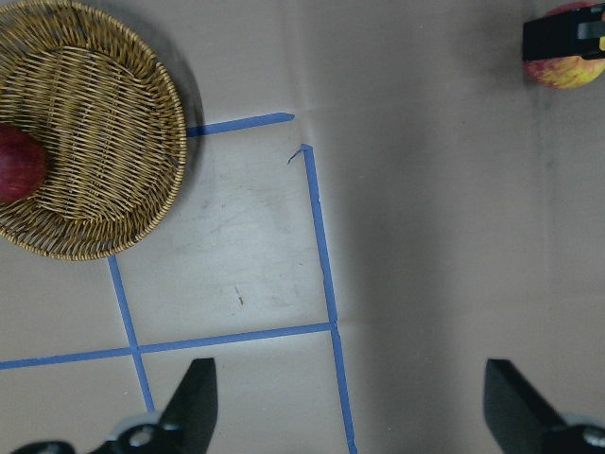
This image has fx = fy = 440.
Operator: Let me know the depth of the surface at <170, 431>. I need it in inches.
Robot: Approximately 4.3 inches.
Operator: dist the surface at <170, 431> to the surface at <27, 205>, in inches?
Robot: 18.0 inches or so.
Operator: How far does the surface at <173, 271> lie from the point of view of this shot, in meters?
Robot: Its depth is about 0.493 meters.
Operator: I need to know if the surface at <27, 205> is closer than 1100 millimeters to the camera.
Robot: yes
